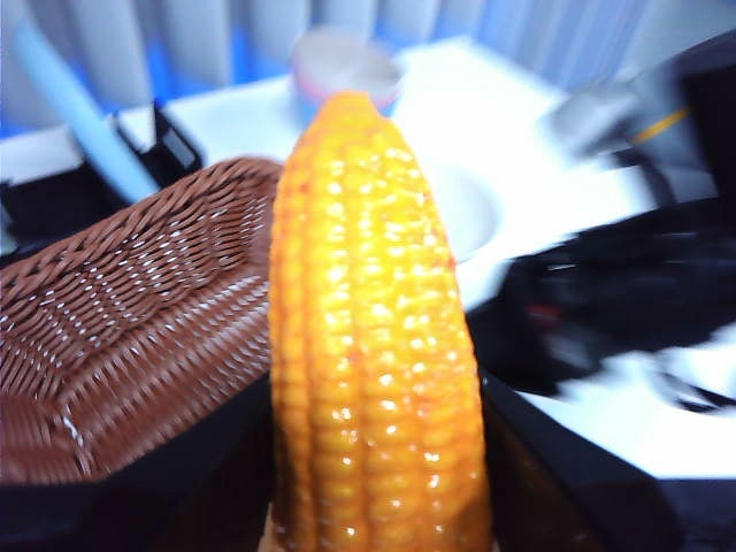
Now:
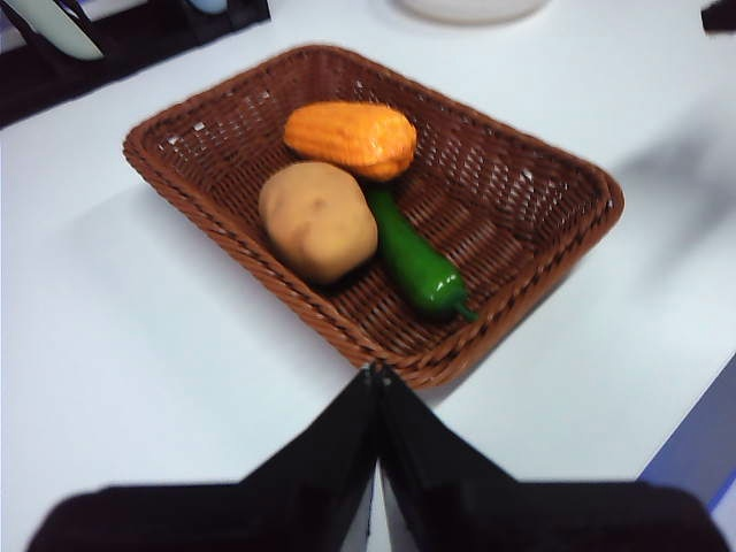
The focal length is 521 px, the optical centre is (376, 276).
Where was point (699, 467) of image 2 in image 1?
out of view
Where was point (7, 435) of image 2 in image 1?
out of view
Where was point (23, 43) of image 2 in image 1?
out of view
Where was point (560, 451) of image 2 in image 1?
out of view
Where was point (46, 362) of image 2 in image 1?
out of view
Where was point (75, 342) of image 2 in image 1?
out of view
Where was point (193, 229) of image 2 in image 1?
hidden
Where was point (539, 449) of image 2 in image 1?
out of view
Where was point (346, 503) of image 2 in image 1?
on the gripper
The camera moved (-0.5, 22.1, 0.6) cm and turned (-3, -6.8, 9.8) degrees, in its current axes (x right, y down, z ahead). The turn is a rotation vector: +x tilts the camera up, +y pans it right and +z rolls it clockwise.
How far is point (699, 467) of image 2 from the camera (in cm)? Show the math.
Same point in image 1: out of view, so can't triangulate
Depth by eye: about 26.8 cm
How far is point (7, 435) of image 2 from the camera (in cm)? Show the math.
Same point in image 1: out of view, so can't triangulate
Depth by eye: about 29.9 cm
